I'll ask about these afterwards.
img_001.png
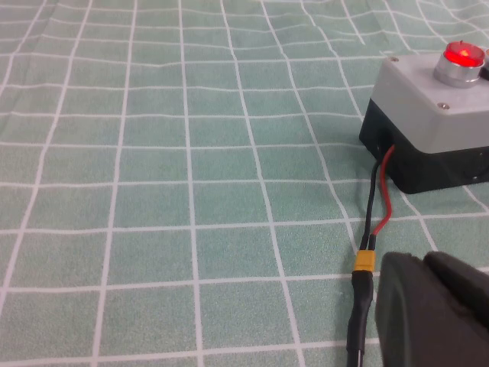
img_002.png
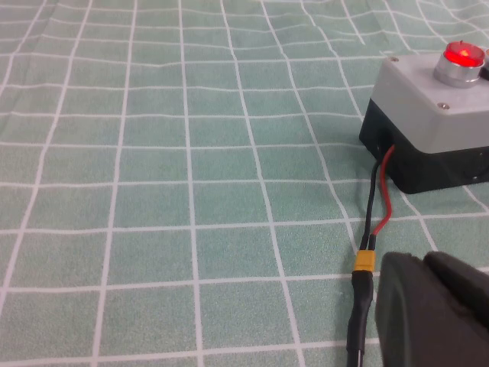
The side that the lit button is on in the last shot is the right.
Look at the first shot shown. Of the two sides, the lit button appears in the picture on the right.
